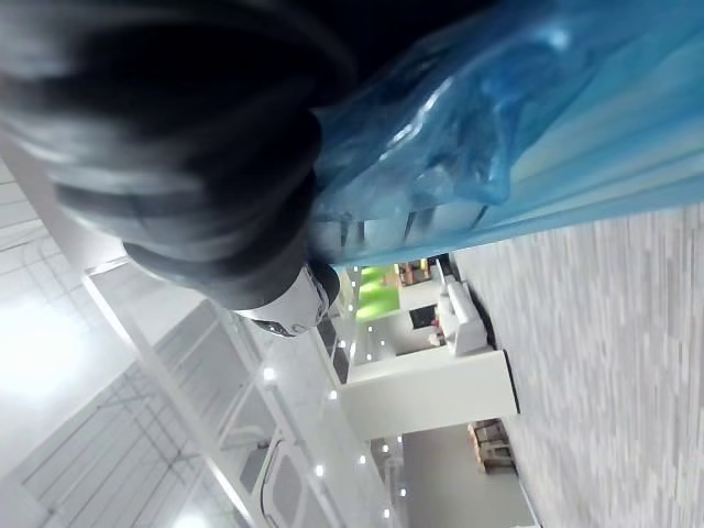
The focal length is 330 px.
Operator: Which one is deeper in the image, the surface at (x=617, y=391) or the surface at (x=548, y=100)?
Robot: The surface at (x=617, y=391)
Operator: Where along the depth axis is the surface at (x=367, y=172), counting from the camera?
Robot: 7.7 centimetres
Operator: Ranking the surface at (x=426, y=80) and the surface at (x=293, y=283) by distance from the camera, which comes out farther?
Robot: The surface at (x=293, y=283)
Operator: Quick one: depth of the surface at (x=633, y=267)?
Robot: 133.6 centimetres
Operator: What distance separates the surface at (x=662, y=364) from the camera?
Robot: 130.9 centimetres
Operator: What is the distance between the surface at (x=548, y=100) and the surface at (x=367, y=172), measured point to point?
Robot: 4.0 centimetres
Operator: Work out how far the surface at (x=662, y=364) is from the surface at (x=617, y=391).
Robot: 53.7 centimetres
